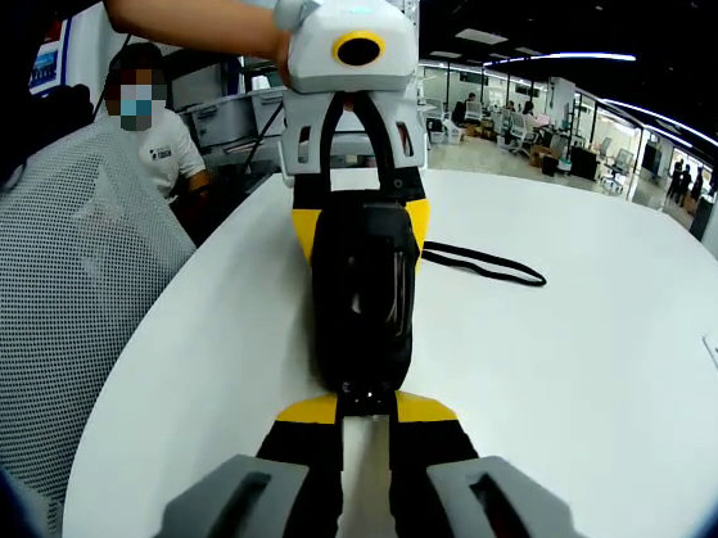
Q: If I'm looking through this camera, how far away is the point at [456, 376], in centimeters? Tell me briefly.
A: Looking through the camera, the point at [456, 376] is about 13.8 cm away.
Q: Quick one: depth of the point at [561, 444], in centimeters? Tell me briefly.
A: From where the picture was taken, the point at [561, 444] is about 9.0 cm away.
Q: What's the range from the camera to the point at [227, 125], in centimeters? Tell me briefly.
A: Looking through the camera, the point at [227, 125] is about 104.4 cm away.
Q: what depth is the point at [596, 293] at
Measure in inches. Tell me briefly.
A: The point at [596, 293] has a depth from the camera of 7.1 in.
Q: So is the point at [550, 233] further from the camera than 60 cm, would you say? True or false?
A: False.
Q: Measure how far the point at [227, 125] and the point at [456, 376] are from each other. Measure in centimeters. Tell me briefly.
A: distance from the point at [227, 125] to the point at [456, 376] is roughly 135.0 cm
